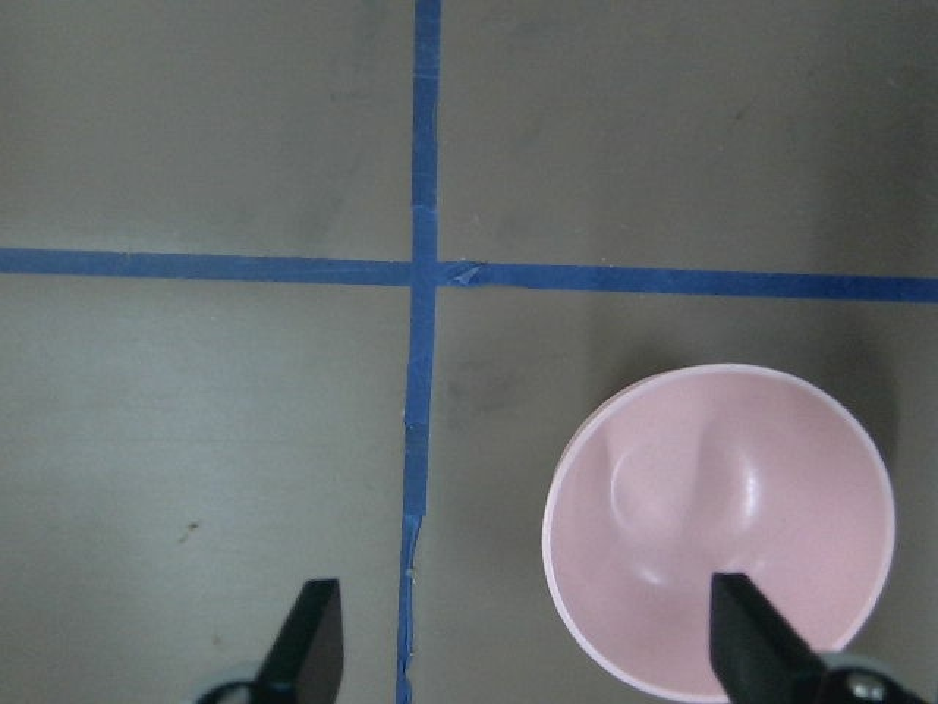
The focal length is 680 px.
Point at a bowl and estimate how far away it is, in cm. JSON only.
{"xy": [718, 530], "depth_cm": 28.4}
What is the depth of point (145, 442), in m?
0.28
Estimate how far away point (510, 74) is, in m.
0.27
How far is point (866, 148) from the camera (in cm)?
26.9
